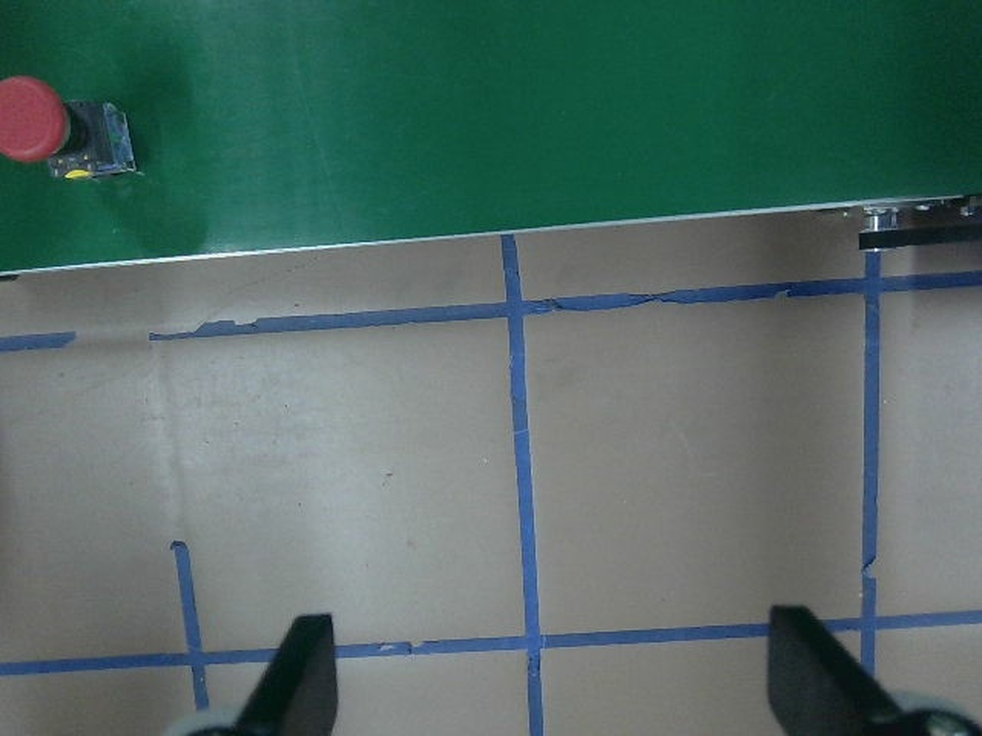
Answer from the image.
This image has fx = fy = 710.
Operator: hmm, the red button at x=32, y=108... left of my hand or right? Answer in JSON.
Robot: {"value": "left"}
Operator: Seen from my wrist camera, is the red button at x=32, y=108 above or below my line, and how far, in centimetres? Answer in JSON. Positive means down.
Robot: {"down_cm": -16.1}
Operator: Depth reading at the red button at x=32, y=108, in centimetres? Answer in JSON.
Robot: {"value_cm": 33.9}
